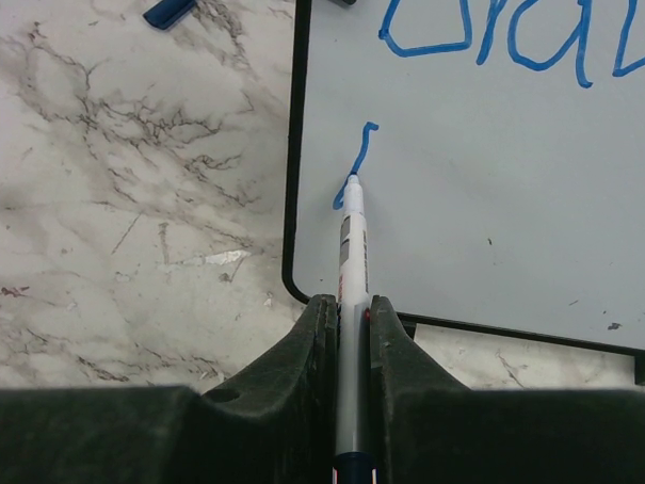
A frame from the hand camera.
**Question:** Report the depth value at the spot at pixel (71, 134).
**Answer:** ~31.0 cm

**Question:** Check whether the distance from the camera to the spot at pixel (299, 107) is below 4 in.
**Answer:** nope

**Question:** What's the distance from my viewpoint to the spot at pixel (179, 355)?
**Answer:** ~26.9 cm

